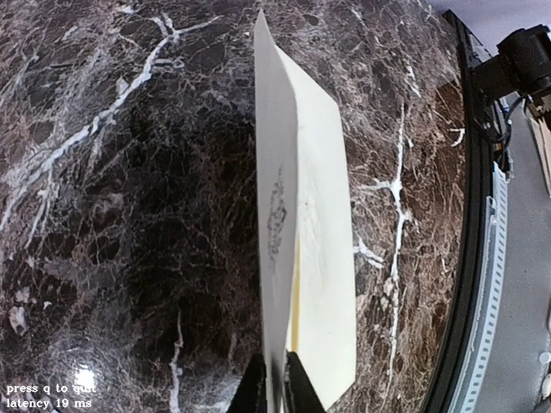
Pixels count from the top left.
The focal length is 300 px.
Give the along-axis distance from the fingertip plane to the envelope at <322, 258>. 0.068 m or so.
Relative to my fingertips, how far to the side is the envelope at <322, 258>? Roughly 0.026 m right for the envelope at <322, 258>.
